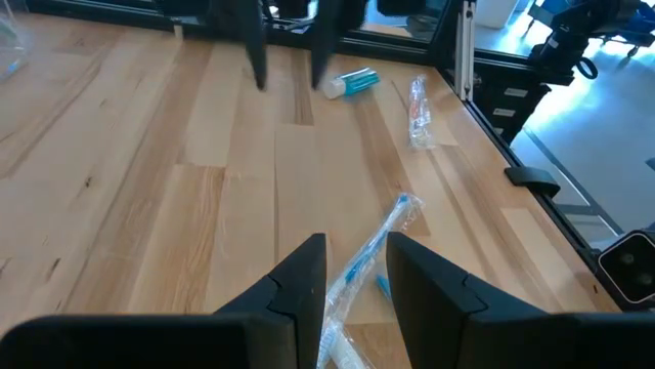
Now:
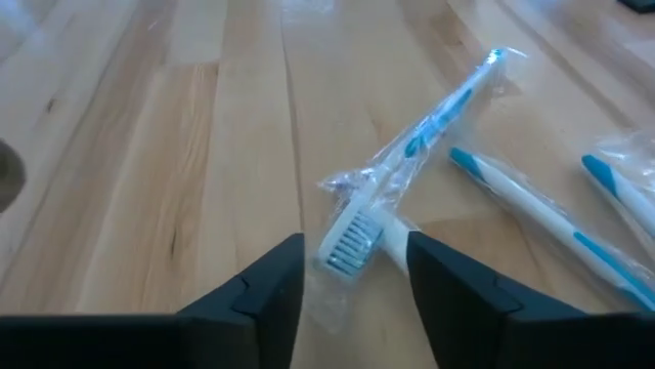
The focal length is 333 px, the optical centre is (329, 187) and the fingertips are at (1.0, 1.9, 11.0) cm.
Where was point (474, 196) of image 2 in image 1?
[386, 310]
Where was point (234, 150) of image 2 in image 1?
[232, 249]
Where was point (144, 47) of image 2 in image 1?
[165, 143]
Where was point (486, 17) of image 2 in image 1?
[421, 169]
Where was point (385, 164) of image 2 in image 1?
[335, 288]
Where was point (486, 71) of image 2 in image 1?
[396, 213]
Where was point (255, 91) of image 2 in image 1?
[251, 200]
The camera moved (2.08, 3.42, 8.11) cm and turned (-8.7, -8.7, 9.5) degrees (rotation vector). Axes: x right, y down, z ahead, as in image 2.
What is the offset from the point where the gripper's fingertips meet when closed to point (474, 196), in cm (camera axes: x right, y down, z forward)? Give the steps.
Same point in image 1: (386, 310)
Lens distortion: small
Corrected for the turn = (386, 310) rotated by (8.7, 8.7, -9.5) degrees = (452, 244)
Disparity in y = 244 - 196 = 48 px
Pixels from centre = 244 - 187 = 57 px
Depth = (focal length * move down - pixels from centre * move ahead) / disparity = (333 * 3.42 - 57 * 8.11) / 48 = (1138.86 - 462.27) / 48 = 676.59 / 48 = 14.1 cm
Right of the camera = (x - centre x) * depth / focal length = (474 - 329) * 14.1 / 333 = 6.1 cm
Down from the camera = (y - centre y) * depth / focal length = (196 - 187) * 14.1 / 333 = 0.4 cm
Offset = (right, down, depth) - fingertips = (6.1, 0.4, 14.1) - (1.0, 1.9, 11.0) = (5.1, -1.5, 3.1) cm
Between the fingers? no
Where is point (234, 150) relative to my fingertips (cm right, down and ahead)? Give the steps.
Same point in image 1: (232, 249)
Lens distortion: small
Corrected for the turn = (232, 249) rotated by (8.7, 8.7, -9.5) degrees = (293, 207)
Disparity in x = 293 - 234 = 59 px
Pixels from centre = 293 - 329 = -36 px
Depth = (focal length * move right - pixels from centre * move ahead) / disparity = (333 * 2.08 - (-36) * 8.11) / 59 = (692.64 - (-291.96)) / 59 = 984.6 / 59 = 16.7 cm
Right of the camera = (x - centre x) * depth / focal length = (234 - 329) * 16.7 / 333 = -4.8 cm
Down from the camera = (y - centre y) * depth / focal length = (150 - 187) * 16.7 / 333 = -1.9 cm
Offset = (right, down, depth) - fingertips = (-4.8, -1.9, 16.7) - (1.0, 1.9, 11.0) = (-5.8, -3.8, 5.7) cm
Between the fingers? no
